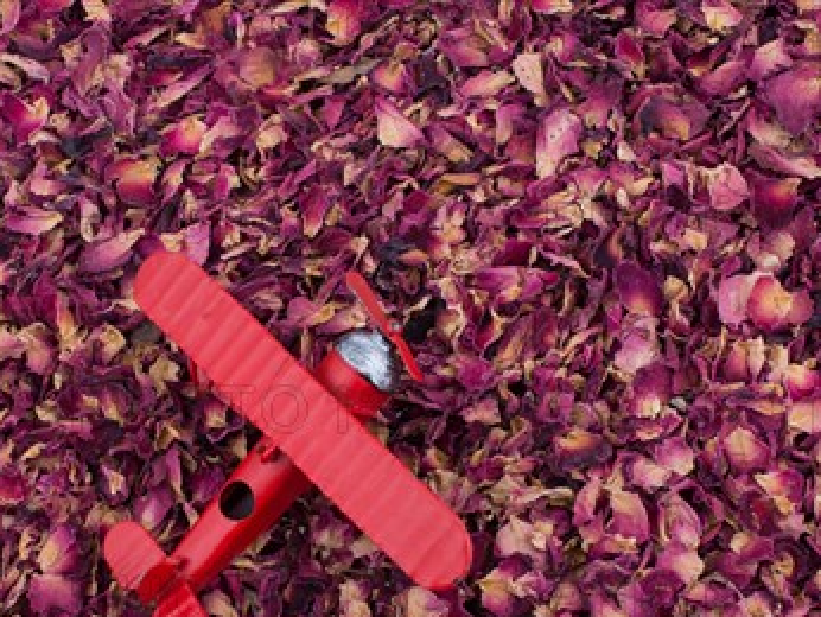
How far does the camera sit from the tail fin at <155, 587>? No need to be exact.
Around 63 cm
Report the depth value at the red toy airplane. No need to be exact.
Around 63 cm
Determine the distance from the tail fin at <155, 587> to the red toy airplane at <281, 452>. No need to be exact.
Around 5 cm
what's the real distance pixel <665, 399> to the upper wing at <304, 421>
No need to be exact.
Around 11 cm
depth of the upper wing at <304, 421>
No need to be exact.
Around 61 cm
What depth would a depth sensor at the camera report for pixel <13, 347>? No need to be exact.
Around 67 cm
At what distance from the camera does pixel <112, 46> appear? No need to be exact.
Around 69 cm
